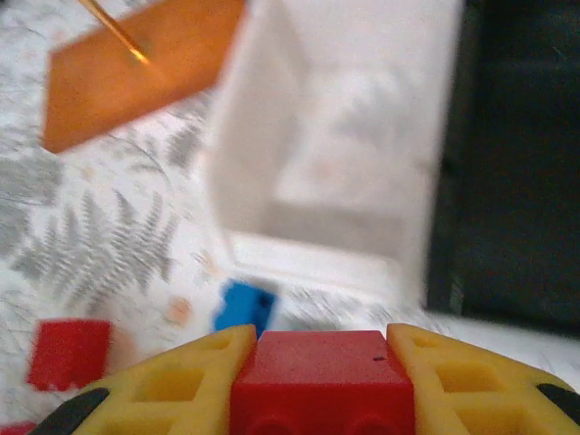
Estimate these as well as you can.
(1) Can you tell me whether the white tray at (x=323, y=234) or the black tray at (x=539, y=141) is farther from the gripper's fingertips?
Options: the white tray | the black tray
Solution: the black tray
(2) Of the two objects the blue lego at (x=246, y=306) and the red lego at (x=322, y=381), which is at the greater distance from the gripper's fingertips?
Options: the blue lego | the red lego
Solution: the blue lego
